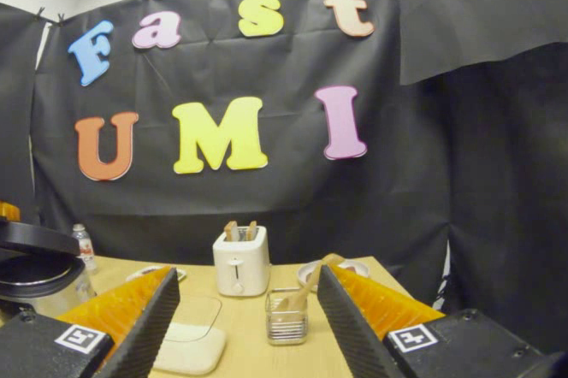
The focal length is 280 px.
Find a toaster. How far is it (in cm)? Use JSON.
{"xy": [241, 262], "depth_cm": 63.1}
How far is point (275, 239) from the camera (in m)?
0.999
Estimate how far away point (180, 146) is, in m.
1.053
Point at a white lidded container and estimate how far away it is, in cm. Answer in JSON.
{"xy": [189, 346], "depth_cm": 38.9}
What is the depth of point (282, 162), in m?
1.011
